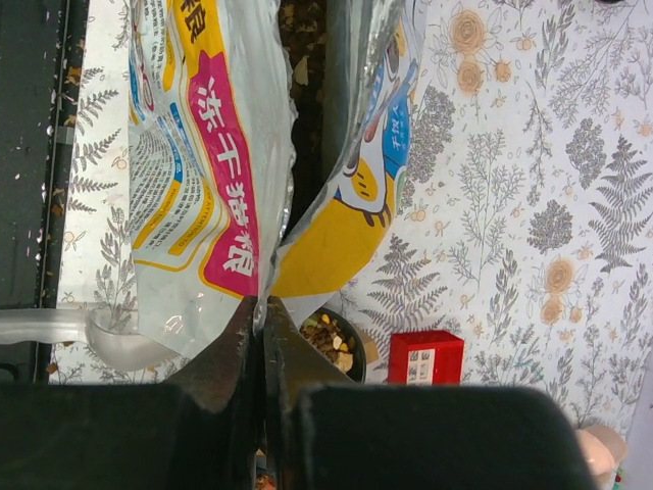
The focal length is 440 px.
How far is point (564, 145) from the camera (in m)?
0.471
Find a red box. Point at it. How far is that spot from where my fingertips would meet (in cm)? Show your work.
Where the fingertips would meet: at (262, 304), depth ≈ 14.9 cm
Red box: at (427, 352), depth ≈ 43.5 cm
Forward = object depth − fingertip depth = 43.5 − 14.9 = 28.6 cm
Right of the fingertips ≈ 16.2 cm
Down from the fingertips ≈ 8.3 cm
Total distance = √(forward² + right² + down²) = √(28.6² + 16.2² + 8.3²) = 33.9 cm
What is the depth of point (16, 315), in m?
0.336
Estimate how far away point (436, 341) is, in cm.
43.5
